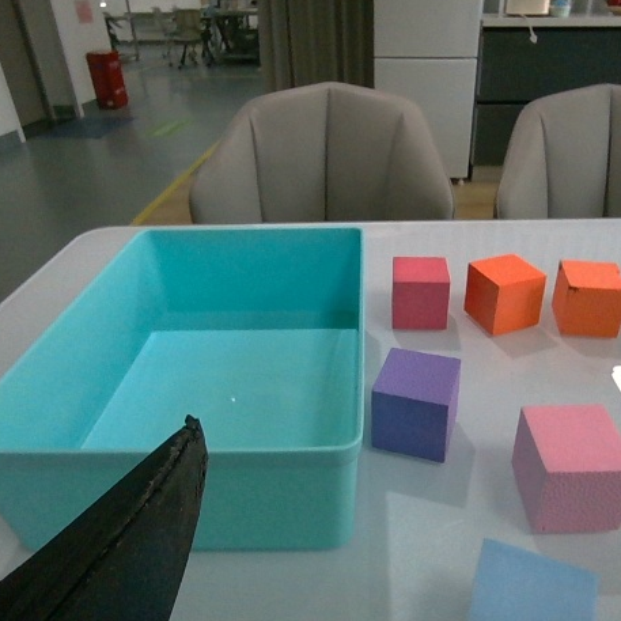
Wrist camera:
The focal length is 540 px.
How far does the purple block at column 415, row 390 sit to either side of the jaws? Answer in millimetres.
About 30 millimeters to the right.
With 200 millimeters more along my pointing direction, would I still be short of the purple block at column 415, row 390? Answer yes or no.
yes
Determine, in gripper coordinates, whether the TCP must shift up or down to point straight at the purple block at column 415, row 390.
It's down in the gripper's frame.
